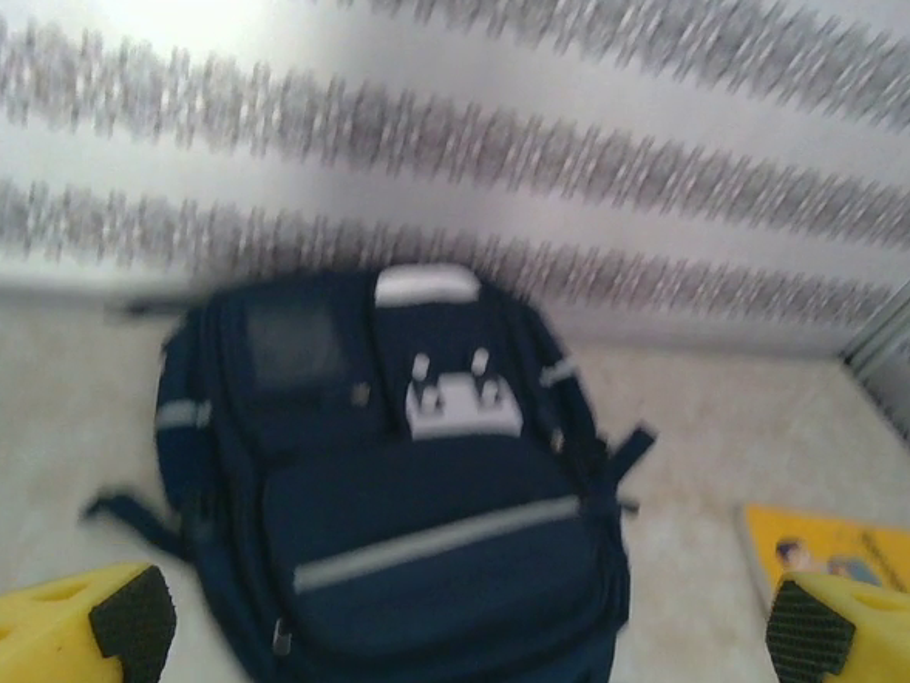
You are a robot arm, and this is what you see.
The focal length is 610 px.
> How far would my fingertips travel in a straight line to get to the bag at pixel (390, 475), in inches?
Approximately 14.5 in.
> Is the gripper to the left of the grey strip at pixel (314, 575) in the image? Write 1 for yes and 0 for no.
0
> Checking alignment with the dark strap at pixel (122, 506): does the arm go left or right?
Left, that's it.
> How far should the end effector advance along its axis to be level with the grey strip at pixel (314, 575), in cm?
That'd be 22.3 cm.
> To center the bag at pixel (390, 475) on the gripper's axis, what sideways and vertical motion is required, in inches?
Move the gripper 2.3 in left and 7.7 in down.
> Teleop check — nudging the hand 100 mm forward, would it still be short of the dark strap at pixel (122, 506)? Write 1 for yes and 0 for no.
1
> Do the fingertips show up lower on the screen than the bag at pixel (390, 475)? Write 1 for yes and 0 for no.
1.
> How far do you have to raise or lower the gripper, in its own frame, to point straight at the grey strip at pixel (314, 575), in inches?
Move the gripper 8.4 in down.
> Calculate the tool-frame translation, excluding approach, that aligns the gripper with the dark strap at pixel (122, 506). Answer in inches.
Move 10.2 in left and 8.4 in down.
